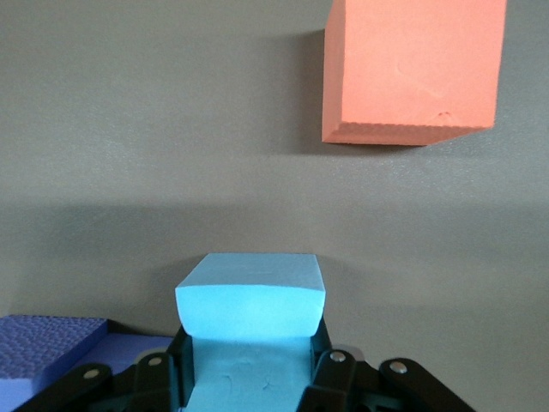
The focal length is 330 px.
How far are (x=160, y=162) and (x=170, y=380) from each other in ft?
0.391

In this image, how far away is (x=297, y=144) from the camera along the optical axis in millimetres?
184

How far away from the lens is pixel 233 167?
0.185 metres

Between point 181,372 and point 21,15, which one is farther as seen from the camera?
point 21,15

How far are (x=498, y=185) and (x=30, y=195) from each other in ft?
0.872

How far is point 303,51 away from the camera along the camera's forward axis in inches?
7.11

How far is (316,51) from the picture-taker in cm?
18.0

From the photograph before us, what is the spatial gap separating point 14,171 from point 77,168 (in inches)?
1.45

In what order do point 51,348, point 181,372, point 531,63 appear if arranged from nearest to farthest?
point 181,372 < point 51,348 < point 531,63

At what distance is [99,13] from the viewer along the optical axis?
18.1 cm

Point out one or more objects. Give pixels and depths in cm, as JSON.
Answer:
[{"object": "light blue block", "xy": [251, 300], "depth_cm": 13.2}]

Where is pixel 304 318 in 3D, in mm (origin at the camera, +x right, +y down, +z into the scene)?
(11, 45, 133)

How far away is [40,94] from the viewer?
184 mm

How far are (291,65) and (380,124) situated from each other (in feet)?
0.256

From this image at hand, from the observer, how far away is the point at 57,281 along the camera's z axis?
0.191 meters

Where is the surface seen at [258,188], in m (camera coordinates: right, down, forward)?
(-0.010, -0.011, 0.186)

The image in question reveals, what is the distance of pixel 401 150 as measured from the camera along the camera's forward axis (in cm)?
18.4

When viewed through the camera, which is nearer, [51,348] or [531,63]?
[51,348]
